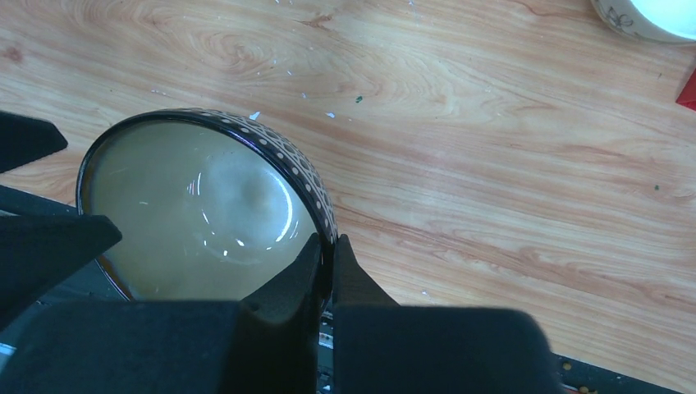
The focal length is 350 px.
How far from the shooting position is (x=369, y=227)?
290 millimetres

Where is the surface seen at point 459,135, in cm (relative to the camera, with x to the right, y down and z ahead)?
(8.8, -4.6, 27.3)

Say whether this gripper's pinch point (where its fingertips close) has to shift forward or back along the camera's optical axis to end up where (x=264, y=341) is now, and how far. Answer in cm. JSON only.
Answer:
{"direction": "back", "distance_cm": 10.4}

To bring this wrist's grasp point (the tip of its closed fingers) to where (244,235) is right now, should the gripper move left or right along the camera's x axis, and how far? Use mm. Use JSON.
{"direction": "left", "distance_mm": 45}

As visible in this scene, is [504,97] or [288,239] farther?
[504,97]

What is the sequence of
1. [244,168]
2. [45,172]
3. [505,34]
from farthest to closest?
[45,172] > [505,34] > [244,168]

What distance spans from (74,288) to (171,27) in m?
0.252

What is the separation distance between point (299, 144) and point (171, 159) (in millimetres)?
137

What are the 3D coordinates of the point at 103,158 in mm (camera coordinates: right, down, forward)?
(-95, -15, 138)

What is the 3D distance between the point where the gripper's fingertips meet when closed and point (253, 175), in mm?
52

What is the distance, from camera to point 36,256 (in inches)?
4.03

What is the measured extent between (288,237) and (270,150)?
0.063 metres

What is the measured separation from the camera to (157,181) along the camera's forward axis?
0.160m

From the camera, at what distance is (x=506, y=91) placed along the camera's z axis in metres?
0.265

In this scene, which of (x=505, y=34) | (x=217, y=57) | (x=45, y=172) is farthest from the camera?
(x=45, y=172)

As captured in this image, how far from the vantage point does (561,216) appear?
274mm

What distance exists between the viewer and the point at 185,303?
3.4 centimetres

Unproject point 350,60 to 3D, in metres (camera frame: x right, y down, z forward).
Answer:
(0.004, -0.104, 0.272)

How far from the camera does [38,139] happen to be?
142 mm

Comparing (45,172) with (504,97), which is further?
(45,172)

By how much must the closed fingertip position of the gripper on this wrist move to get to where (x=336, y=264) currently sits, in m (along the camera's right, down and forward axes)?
(0.003, 0.001, -0.043)

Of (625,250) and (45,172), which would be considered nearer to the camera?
(625,250)

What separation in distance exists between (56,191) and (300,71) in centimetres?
24.5

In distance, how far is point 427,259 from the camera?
289mm

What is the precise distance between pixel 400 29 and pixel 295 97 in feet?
0.314

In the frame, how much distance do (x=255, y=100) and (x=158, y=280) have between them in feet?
0.544

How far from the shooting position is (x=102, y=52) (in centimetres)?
29.0
